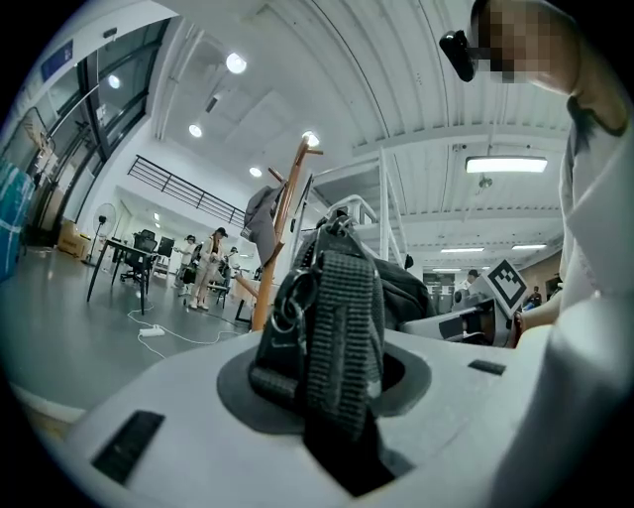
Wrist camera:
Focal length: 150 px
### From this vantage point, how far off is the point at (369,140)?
1.57 m

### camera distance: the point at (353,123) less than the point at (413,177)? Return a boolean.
True

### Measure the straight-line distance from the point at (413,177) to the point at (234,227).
6.13 m

